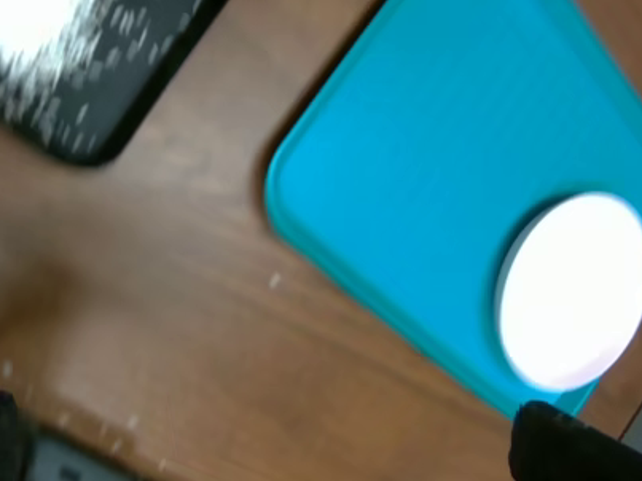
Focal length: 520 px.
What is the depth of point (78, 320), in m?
0.35
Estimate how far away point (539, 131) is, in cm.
45.3
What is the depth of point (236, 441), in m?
0.40
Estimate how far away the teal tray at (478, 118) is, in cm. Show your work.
Physical size: about 30.0 cm
Opposite edges: (390, 324), (603, 50)
Size in pixels = sqrt((603 - 390)^2 + (324 - 50)^2) = 347 px
Depth = focal length * physical size / size in pixels = 520 * 30.0 / 347 = 45.0 cm
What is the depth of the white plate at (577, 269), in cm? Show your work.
Physical size: about 19.0 cm
Opposite edges: (527, 381), (619, 198)
Size in pixels = sqrt((619 - 527)^2 + (381 - 198)^2) = 205 px
Depth = focal length * physical size / size in pixels = 520 * 19.0 / 205 = 48.2 cm
